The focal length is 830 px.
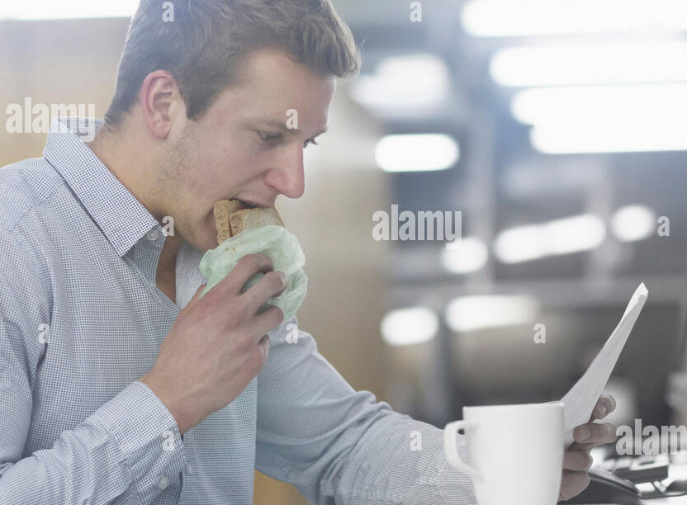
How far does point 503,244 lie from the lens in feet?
8.92

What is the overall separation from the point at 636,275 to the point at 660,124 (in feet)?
1.57

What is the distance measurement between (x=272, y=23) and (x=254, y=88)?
0.09m

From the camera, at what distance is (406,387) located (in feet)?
8.91

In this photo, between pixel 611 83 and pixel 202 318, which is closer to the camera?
pixel 202 318

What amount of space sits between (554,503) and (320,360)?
0.54 m

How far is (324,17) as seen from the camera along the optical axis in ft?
3.51

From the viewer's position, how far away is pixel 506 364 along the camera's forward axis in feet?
8.64

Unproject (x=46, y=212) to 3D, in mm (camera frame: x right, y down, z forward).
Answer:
(-319, -43, 933)

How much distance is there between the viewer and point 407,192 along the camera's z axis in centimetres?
282

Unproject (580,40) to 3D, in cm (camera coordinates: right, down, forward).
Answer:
(75, -67, 260)

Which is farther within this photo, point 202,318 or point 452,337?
point 452,337

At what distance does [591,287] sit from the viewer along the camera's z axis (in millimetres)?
2608

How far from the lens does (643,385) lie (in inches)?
90.7

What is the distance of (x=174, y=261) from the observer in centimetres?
109

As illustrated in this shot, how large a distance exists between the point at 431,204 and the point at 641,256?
27.7 inches

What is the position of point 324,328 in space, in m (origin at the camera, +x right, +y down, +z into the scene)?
(-0.06, 0.23, 2.57)

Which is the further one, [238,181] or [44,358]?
[238,181]

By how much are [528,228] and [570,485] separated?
6.39ft

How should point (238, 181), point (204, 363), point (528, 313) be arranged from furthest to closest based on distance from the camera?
point (528, 313)
point (238, 181)
point (204, 363)

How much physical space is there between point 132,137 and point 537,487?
69 centimetres

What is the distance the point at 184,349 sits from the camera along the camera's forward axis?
2.64 ft

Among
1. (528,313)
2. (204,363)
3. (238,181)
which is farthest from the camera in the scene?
(528,313)
